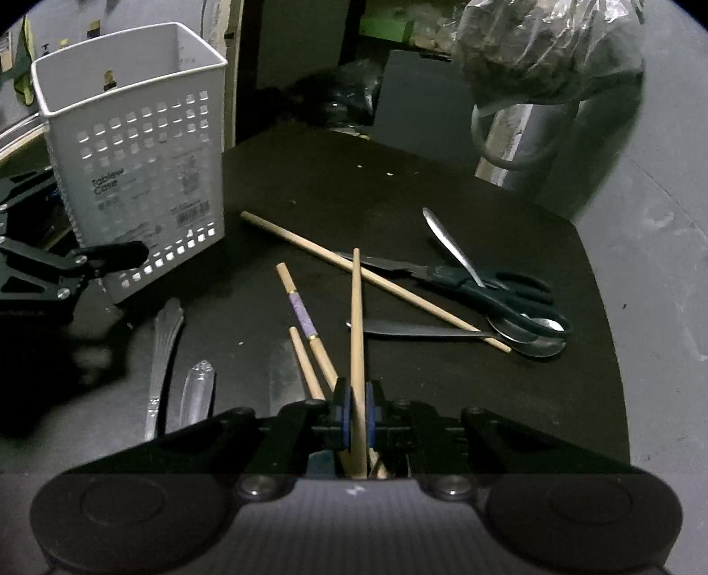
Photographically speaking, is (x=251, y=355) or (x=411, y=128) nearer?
(x=251, y=355)

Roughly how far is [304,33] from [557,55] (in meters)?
1.746

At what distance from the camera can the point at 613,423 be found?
177 millimetres

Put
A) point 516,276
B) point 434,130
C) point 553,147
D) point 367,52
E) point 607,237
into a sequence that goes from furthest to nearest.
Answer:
point 367,52 → point 434,130 → point 553,147 → point 607,237 → point 516,276

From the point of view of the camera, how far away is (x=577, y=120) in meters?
0.441

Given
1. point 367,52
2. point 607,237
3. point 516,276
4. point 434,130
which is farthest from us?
point 367,52

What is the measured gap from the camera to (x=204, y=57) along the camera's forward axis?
15.8 centimetres

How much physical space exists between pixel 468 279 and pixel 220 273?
180 millimetres

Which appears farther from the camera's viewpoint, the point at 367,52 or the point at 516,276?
the point at 367,52

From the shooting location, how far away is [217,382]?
16.4cm

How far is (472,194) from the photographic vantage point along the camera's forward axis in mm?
391

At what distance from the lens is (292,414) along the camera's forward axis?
0.290 feet

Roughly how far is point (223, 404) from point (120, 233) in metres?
0.117

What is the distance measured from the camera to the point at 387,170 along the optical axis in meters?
0.393

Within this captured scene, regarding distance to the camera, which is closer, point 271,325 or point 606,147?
point 271,325

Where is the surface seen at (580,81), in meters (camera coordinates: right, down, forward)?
(0.253, -0.238, 0.258)

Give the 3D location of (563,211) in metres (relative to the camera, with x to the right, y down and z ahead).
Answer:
(0.339, -0.129, 0.456)

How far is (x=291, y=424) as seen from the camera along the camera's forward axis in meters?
0.081

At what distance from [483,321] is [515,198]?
274mm

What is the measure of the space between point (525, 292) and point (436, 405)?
0.422ft

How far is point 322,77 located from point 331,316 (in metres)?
1.684

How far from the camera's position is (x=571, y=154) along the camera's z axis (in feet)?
1.518

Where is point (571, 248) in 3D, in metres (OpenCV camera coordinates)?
(0.269, -0.053, 0.351)
